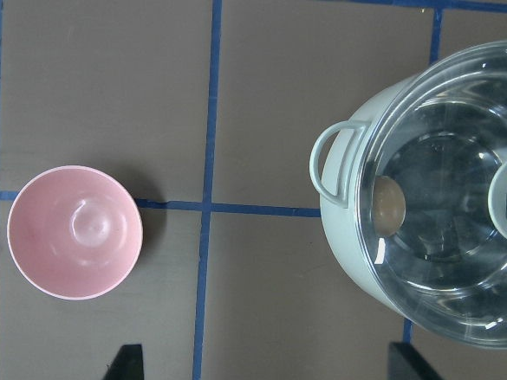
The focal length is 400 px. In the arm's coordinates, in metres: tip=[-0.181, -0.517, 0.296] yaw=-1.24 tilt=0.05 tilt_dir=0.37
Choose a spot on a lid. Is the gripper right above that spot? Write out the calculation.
Lid: at (431, 208)
Where the gripper would land: (243, 245)
Error right in the image ~ 0.194 m
Error up in the image ~ 0.042 m
Image right, in the arm's axes = (cos(yaw), sin(yaw)) = (cos(-1.24), sin(-1.24)) = (0.325, -0.946)
Image up, in the arm's axes = (-sin(yaw), cos(yaw)) = (0.946, 0.325)
Move = error right * image right + error up * image up = 0.194 * (0.325, -0.946) + 0.042 * (0.946, 0.325) = (0.103, -0.170) m
Target = tip + move = (-0.181, -0.517) + (0.103, -0.170) = (-0.078, -0.687) m
Distance to move = sqrt(0.103**2 + (-0.170)**2) = 0.199 m
Lined up (within 0.02 m)? 0.199 >= 0.02, so no
